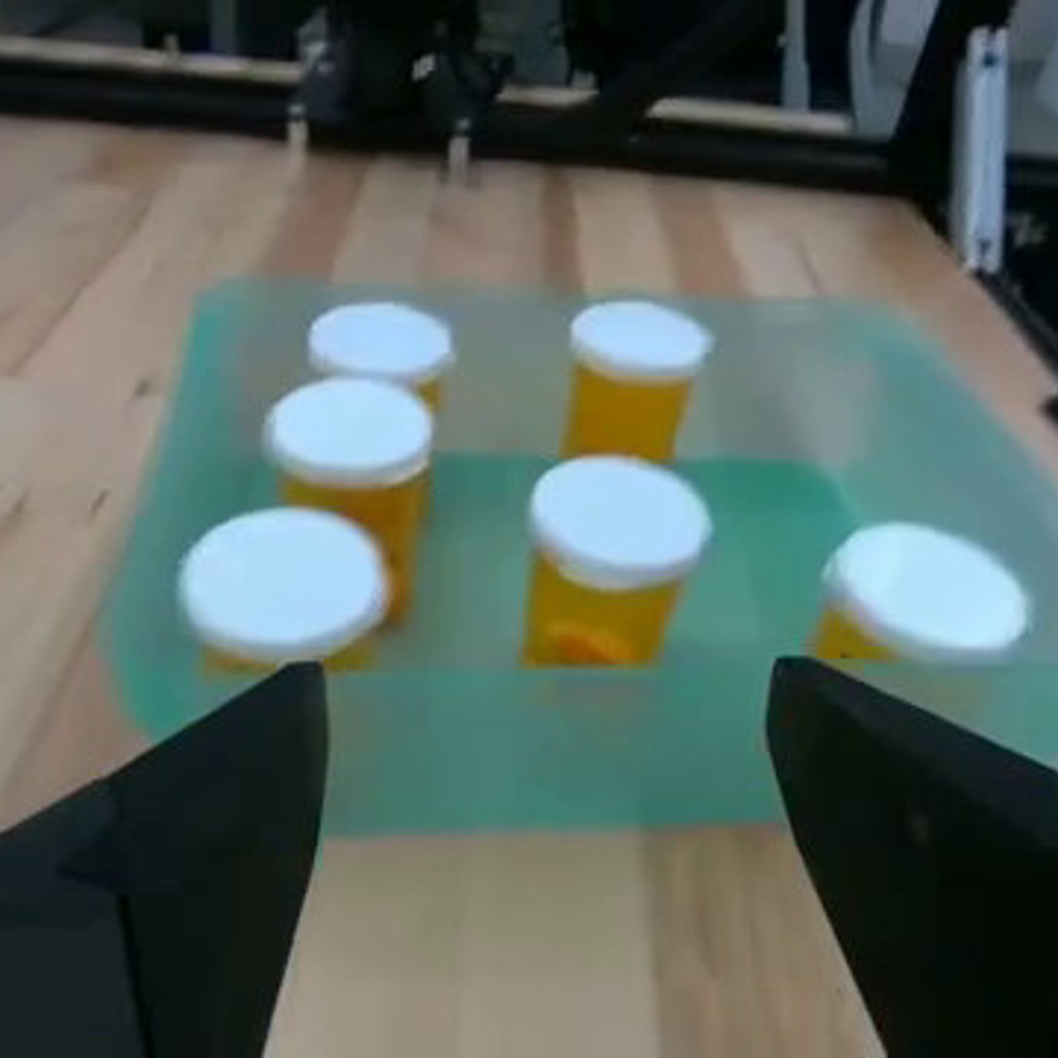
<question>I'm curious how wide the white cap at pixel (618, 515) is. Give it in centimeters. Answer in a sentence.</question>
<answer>Side to side, the width of the white cap at pixel (618, 515) is about 4.7 centimeters.</answer>
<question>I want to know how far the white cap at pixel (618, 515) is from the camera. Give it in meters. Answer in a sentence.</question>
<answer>The white cap at pixel (618, 515) sits 0.250 meters from the camera.</answer>
